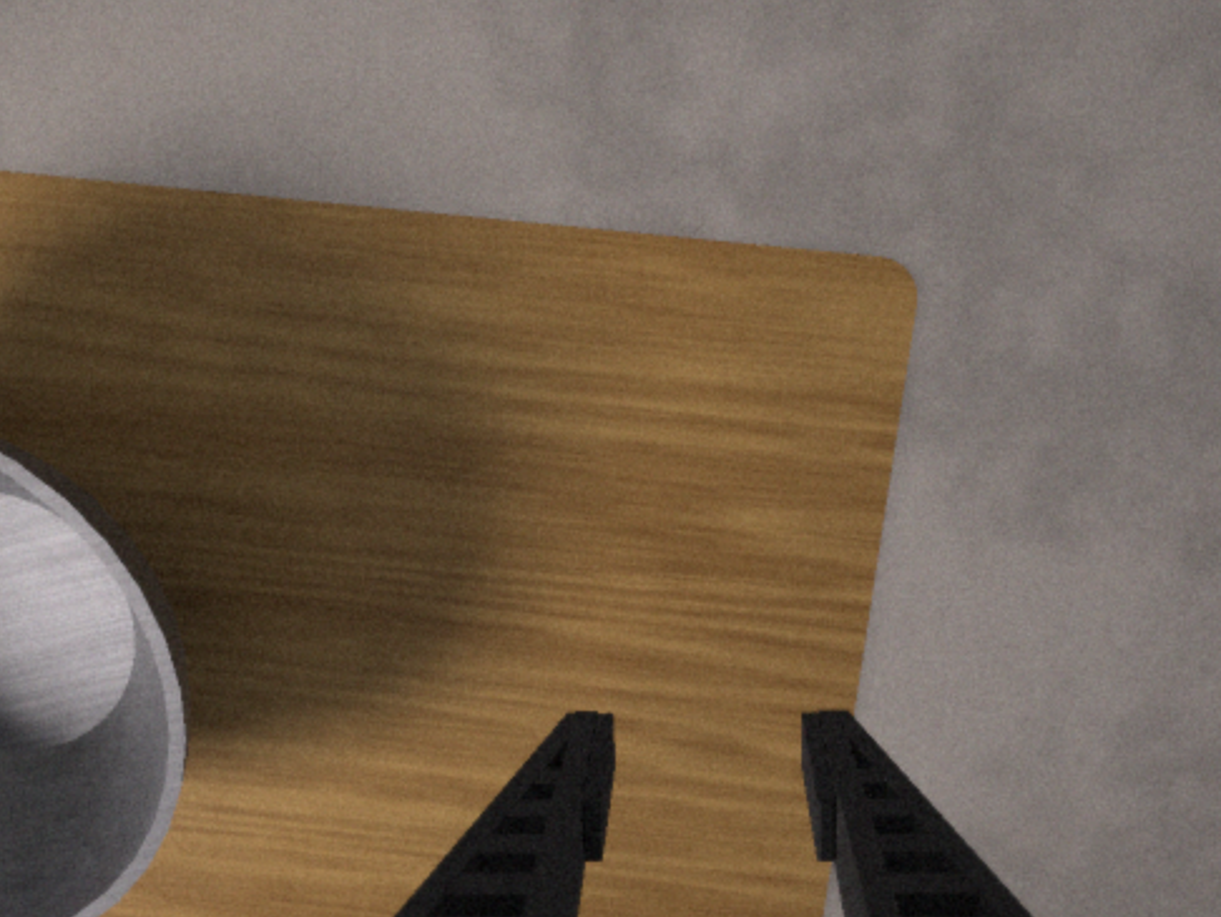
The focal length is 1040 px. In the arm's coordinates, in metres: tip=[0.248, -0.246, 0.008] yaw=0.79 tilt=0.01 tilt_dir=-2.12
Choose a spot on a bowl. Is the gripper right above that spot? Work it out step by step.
Bowl: at (6, 699)
Spot straight below the gripper: (709, 556)
Gap right in the image ≈ -0.155 m
Gap up in the image ≈ -0.031 m
Image right, in the arm's axes = (cos(yaw), sin(yaw)) = (cos(0.79), sin(0.79)) = (0.704, 0.710)
Image up, in the arm's axes = (-sin(yaw), cos(yaw)) = (-0.710, 0.704)
Move = gap right × image right + gap up × image up = -0.155 × (0.704, 0.710) + (-0.031) × (-0.710, 0.704) = (-0.087, -0.132) m
New position = tip + move = (0.248, -0.246) + (-0.087, -0.132) = (0.161, -0.378) m
Distance to move = √((-0.087)² + (-0.132)²) = 0.158 m
Lined up (within 0.02 m)? 0.158 ≥ 0.02, so no
